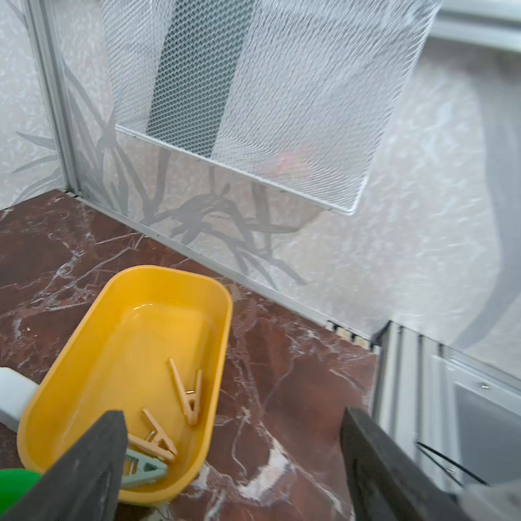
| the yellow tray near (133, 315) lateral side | Left |
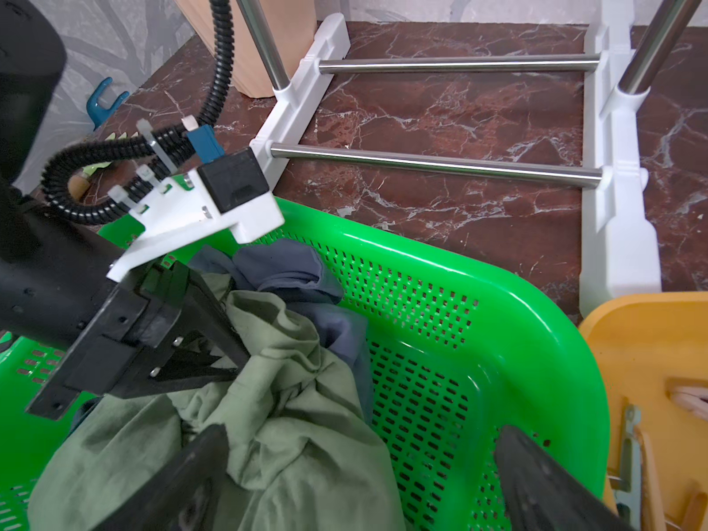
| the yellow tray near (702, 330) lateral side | Right |
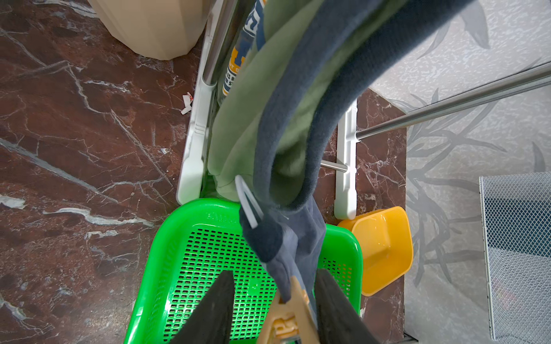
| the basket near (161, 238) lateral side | Left |
